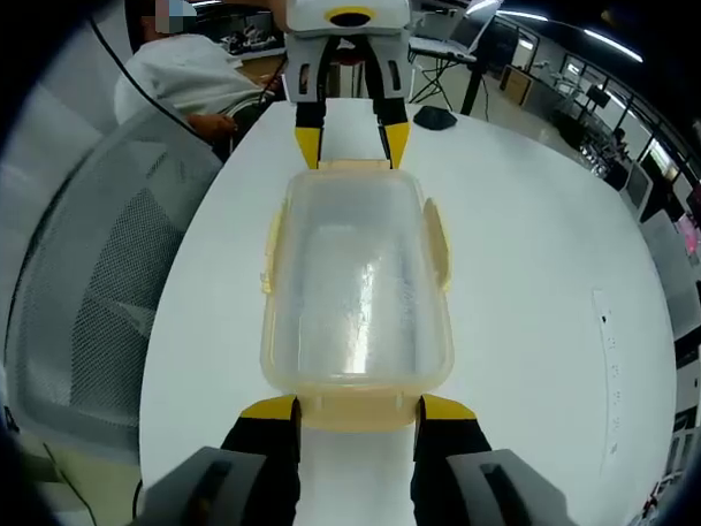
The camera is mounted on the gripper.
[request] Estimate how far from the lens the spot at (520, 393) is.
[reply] 16.8 centimeters.
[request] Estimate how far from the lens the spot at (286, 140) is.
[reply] 35.7 centimeters.
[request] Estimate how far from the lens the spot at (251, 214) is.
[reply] 27.0 centimeters.
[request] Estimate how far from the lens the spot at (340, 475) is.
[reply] 13.7 centimeters.
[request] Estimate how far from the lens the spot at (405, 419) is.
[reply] 10.3 centimeters.
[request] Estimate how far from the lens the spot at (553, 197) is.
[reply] 32.7 centimeters.
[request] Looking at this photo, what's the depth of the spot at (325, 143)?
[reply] 35.1 centimeters.
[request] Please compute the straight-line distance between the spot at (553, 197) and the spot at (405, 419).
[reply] 46.8 centimeters.
